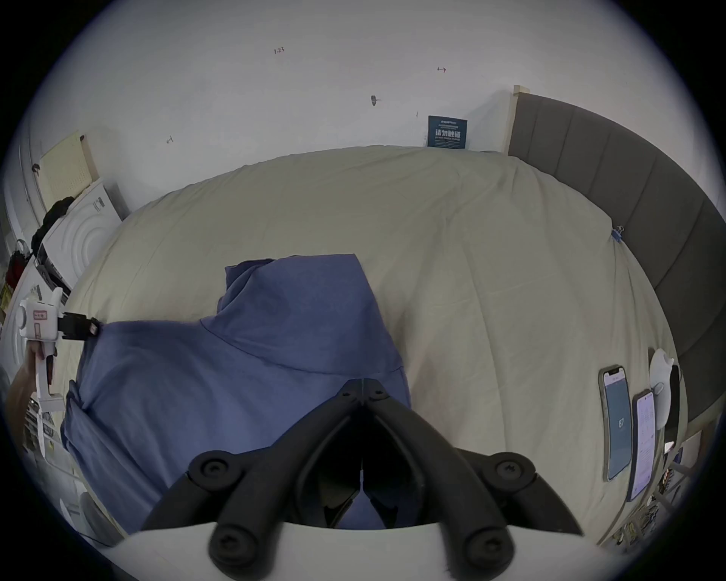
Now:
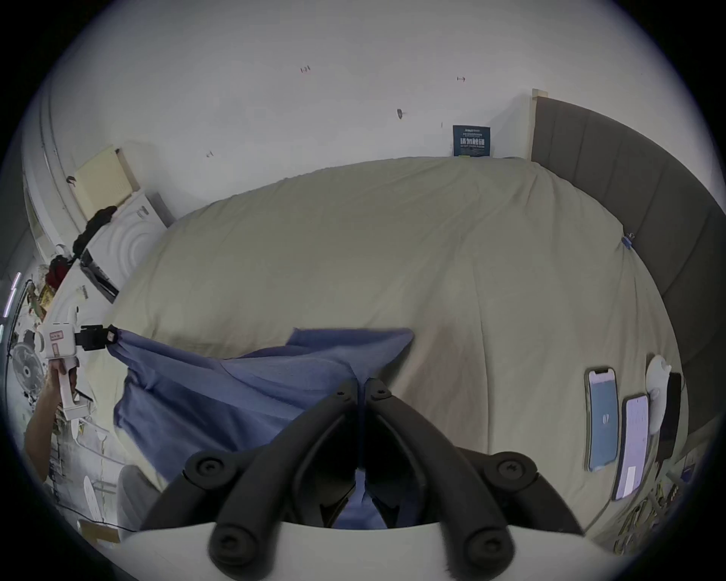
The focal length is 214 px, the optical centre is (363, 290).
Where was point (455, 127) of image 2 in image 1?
[431, 118]
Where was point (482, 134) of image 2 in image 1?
[458, 126]
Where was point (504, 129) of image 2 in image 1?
[482, 123]
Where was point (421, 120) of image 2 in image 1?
[396, 109]
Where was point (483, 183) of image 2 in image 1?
[463, 169]
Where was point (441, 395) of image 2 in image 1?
[445, 421]
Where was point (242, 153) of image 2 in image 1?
[203, 138]
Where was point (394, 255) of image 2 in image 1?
[366, 237]
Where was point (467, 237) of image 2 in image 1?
[454, 219]
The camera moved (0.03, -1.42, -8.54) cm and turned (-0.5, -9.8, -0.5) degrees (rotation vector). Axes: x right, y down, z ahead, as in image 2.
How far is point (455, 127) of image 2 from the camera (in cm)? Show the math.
Match in image 1: (431, 118)
Lens distortion: too large to triangulate
Depth by eye ≈ 69.9 cm
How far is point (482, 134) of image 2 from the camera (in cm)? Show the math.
Match in image 1: (458, 126)
Lens distortion: too large to triangulate
Depth by eye ≈ 69.0 cm
